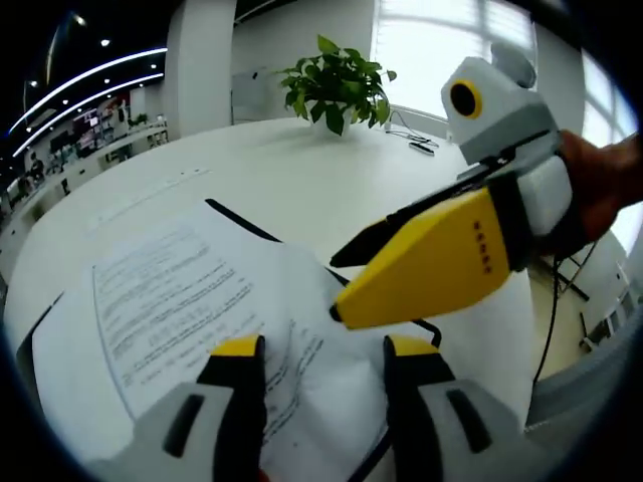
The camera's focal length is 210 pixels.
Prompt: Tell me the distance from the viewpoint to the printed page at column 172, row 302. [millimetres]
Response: I'd estimate 129 millimeters.

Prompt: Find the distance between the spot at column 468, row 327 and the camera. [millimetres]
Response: Looks like 140 millimeters.

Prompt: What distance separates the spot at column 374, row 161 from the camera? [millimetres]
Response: I'd estimate 468 millimeters.

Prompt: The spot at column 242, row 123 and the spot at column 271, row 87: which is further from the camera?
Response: The spot at column 242, row 123 is farther.

